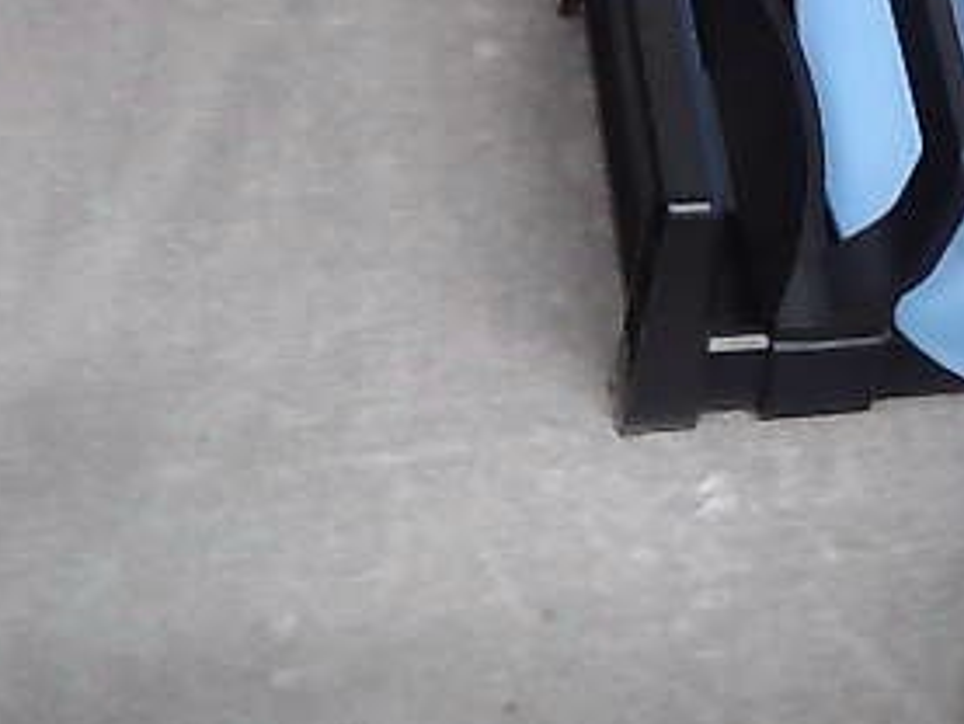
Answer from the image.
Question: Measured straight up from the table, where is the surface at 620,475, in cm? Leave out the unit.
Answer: 0.0

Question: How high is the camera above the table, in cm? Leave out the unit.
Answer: 29.4

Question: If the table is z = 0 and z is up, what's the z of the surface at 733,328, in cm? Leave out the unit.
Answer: 2.4

